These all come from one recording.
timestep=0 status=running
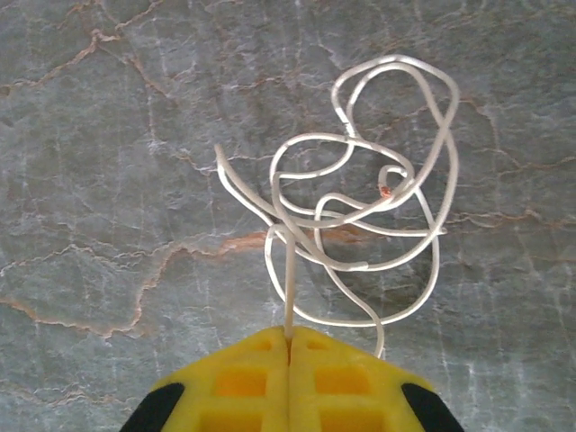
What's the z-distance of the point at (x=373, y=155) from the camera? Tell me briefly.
The camera is 11.5 centimeters from the point at (x=373, y=155).
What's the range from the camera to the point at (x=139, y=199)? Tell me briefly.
I'd estimate 14.3 centimeters.
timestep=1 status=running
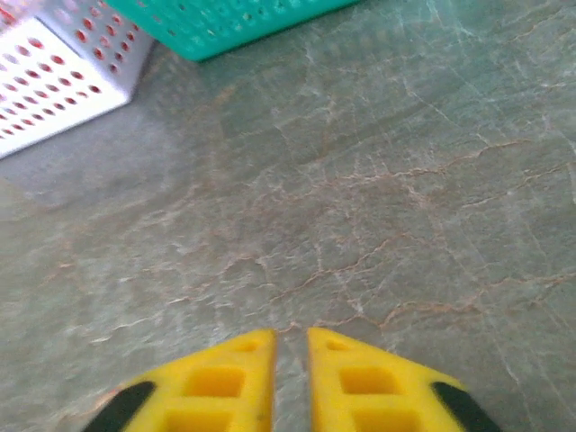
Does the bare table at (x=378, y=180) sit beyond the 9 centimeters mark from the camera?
yes
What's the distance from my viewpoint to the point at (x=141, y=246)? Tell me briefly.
The point at (x=141, y=246) sits about 19.4 centimeters away.
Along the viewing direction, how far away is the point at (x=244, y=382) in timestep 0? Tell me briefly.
7.2 centimeters, roughly.
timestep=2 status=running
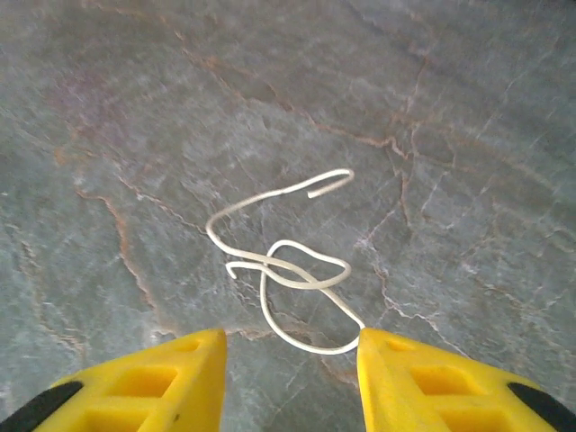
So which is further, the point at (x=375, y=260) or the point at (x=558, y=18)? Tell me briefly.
the point at (x=558, y=18)
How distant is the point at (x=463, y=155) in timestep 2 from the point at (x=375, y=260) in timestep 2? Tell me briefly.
Estimated: 6.4 centimeters.
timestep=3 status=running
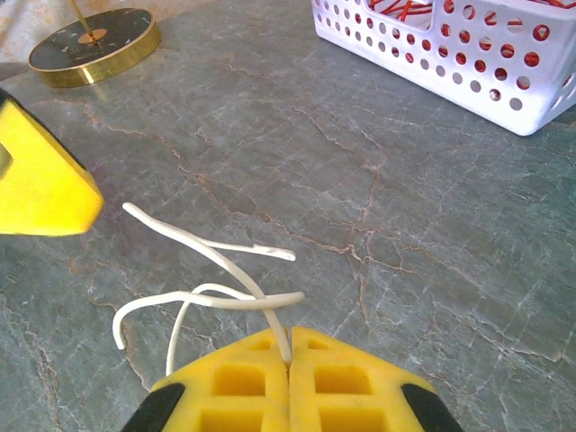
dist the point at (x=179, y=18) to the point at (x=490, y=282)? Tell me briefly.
Around 48.2 centimeters.
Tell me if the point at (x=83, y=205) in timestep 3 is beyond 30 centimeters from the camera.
no
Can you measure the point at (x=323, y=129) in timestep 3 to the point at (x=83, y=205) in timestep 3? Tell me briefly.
roughly 18.2 centimeters
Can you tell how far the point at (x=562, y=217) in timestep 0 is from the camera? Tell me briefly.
The depth is 10.0 centimeters.
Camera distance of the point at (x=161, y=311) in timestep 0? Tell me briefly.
About 14.4 centimeters from the camera.
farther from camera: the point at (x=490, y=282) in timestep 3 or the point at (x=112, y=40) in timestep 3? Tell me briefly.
The point at (x=112, y=40) in timestep 3, it's more distant.
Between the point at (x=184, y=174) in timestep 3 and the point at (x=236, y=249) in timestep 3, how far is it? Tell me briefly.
I get 9.0 centimeters.
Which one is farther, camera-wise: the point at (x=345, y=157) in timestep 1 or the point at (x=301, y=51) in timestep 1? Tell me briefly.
I'd go with the point at (x=301, y=51) in timestep 1.
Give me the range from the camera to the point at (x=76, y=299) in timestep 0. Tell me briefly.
Roughly 15.7 centimeters from the viewpoint.
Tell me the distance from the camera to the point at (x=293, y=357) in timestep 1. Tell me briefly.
Approximately 12.5 centimeters.
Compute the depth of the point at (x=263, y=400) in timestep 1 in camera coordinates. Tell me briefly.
Maybe 6.4 centimeters.
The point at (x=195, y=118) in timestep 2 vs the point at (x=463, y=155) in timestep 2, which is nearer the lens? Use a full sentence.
It looks like the point at (x=463, y=155) in timestep 2 is nearer.
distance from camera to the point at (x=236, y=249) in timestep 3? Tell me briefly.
Roughly 21.0 centimeters from the viewpoint.
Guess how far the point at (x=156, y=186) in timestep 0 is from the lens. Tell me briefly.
14.0 centimeters.
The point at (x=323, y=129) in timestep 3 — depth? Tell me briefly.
I'd estimate 27.1 centimeters.
